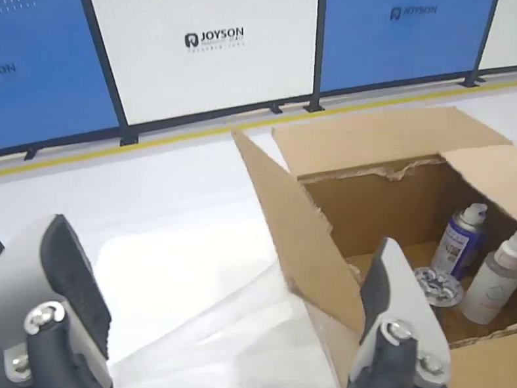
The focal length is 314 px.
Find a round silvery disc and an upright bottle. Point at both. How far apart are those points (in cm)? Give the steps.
Round silvery disc: pixel (438, 284), depth ~ 35.3 cm
Upright bottle: pixel (498, 284), depth ~ 32.2 cm
Gap across the image ~ 4.7 cm
Depth gap = 35.3 - 32.2 = 3.1 cm
Straight-line distance = sqrt(gap across the image**2 + depth gap**2) = sqrt(4.7**2 + 3.1**2) = 5.6 cm
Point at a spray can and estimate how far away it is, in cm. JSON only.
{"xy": [460, 246], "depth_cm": 37.9}
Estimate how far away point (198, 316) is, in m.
0.435
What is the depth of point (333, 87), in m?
2.466
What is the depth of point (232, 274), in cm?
48.5
